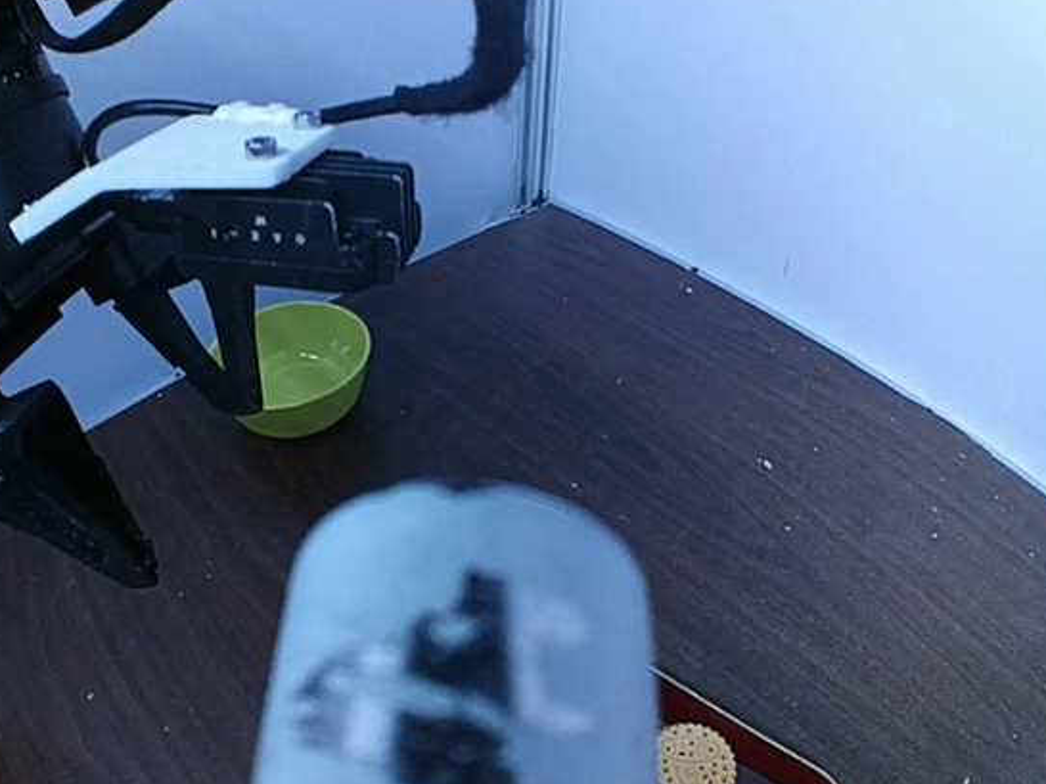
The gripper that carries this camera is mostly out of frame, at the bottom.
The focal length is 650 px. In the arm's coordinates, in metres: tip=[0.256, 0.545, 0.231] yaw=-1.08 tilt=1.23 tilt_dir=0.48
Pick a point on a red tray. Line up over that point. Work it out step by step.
Red tray: pixel (765, 781)
Going straight down, the gripper lands: below the image
Offset right in the image ≈ 0.040 m
Offset up in the image ≈ -0.009 m (measured parallel to the ground, though from here the point appears above the landing spot)
Image right, in the arm's axes = (cos(yaw), sin(yaw)) = (cos(-1.08), sin(-1.08)) = (0.471, -0.882)
Image up, in the arm's axes = (-sin(yaw), cos(yaw)) = (0.882, 0.471)
Move = offset right × image right + offset up × image up = 0.040 × (0.471, -0.882) + (-0.009) × (0.882, 0.471) = (0.011, -0.040) m
New position = tip + move = (0.256, 0.545) + (0.011, -0.040) = (0.267, 0.505) m
Distance to move = √(0.011² + (-0.040)²) = 0.041 m
Already lined up (within 0.02 m)? 0.041 ≥ 0.02, so no
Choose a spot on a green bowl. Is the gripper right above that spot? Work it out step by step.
Green bowl: pixel (315, 347)
Going straight down, the gripper lands: below the image
Offset right in the image ≈ -0.115 m
Offset up in the image ≈ 0.352 m
Image right, in the arm's axes = (cos(yaw), sin(yaw)) = (cos(-1.08), sin(-1.08)) = (0.471, -0.882)
Image up, in the arm's axes = (-sin(yaw), cos(yaw)) = (0.882, 0.471)
Move = offset right × image right + offset up × image up = -0.115 × (0.471, -0.882) + 0.352 × (0.882, 0.471) = (0.256, 0.267) m
New position = tip + move = (0.256, 0.545) + (0.256, 0.267) = (0.512, 0.812) m
Distance to move = √(0.256² + 0.267²) = 0.370 m
Lined up (within 0.02 m)? 0.370 ≥ 0.02, so no
